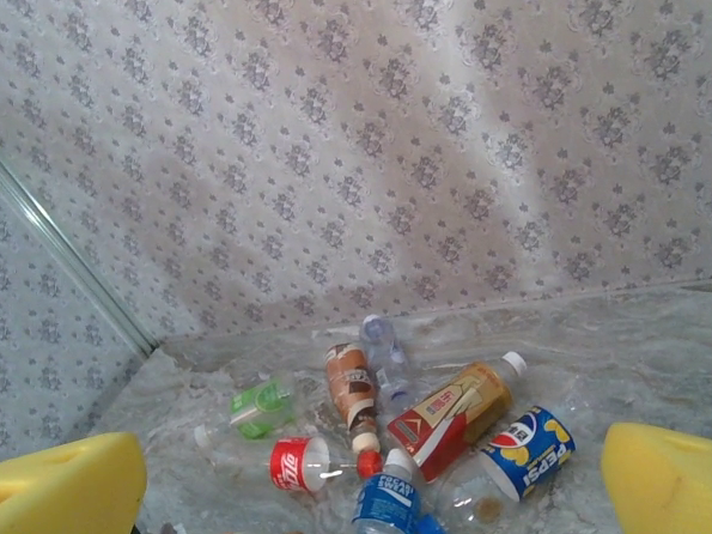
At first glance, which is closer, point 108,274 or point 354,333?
point 354,333

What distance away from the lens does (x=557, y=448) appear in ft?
1.453

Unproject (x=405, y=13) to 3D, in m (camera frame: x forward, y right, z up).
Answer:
(0.535, 0.057, 0.290)

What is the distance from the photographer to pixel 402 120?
1.995 feet

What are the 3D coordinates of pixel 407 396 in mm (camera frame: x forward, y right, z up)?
(592, 66, -166)

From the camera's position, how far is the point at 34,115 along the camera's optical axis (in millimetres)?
766

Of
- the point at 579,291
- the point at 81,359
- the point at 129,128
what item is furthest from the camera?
the point at 81,359

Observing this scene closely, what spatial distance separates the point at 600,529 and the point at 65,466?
47.8 cm

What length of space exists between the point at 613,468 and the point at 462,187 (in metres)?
0.578

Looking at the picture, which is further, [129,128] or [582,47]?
[129,128]

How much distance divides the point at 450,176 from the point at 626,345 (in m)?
0.309

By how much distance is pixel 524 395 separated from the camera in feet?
1.835

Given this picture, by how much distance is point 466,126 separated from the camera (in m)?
0.590

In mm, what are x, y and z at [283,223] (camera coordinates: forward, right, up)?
(759, -117, 70)

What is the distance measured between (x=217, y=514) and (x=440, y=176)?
52.9cm

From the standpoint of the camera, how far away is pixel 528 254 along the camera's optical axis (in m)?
0.672

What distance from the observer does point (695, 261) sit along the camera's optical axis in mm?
610

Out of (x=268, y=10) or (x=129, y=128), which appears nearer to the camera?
(x=268, y=10)

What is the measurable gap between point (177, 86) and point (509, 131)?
1.510 feet

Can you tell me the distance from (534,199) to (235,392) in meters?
0.557

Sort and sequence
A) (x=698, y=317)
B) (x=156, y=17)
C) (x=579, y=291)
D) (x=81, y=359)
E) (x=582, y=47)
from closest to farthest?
(x=582, y=47) < (x=698, y=317) < (x=156, y=17) < (x=579, y=291) < (x=81, y=359)

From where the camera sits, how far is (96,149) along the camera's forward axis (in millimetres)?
773

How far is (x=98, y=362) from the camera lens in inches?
37.80
